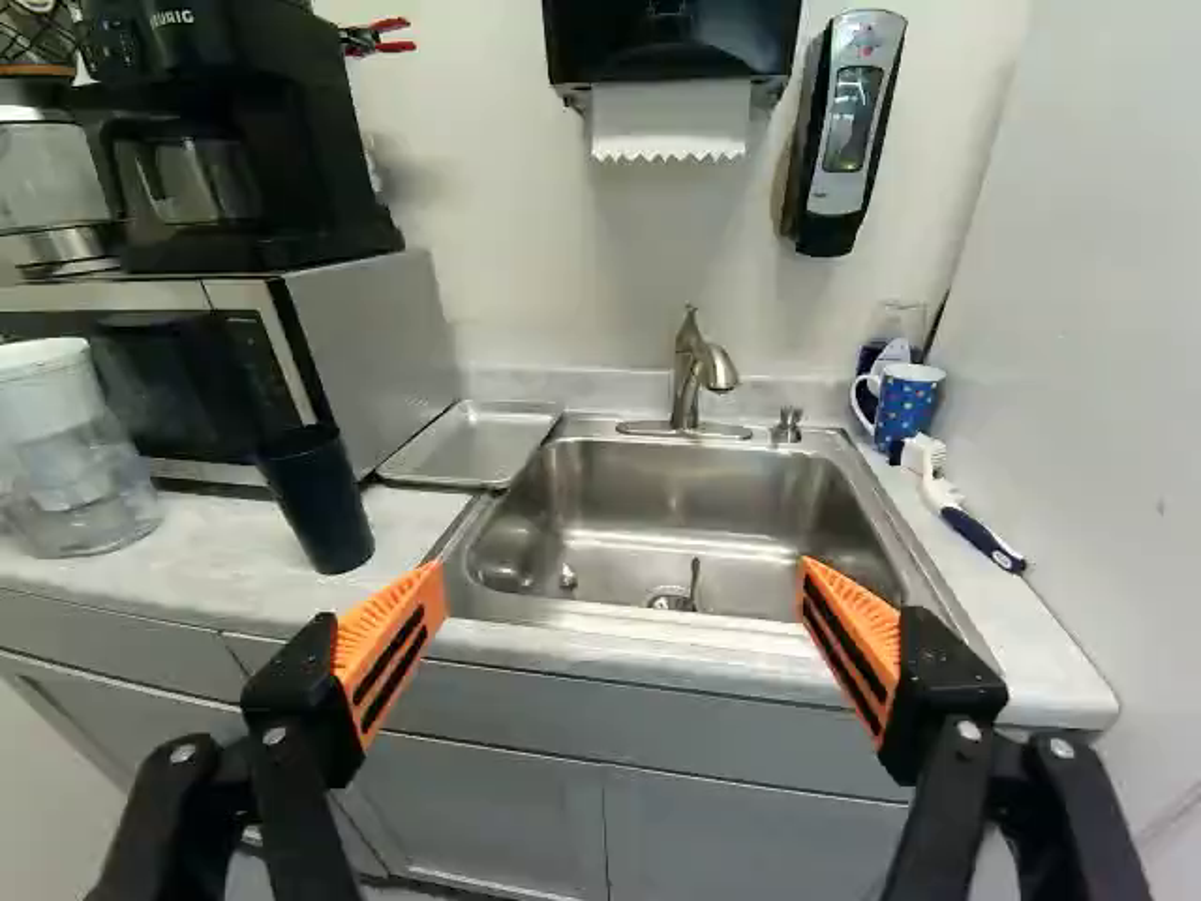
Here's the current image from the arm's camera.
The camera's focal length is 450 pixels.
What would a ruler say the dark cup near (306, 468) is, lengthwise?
17.7 cm.
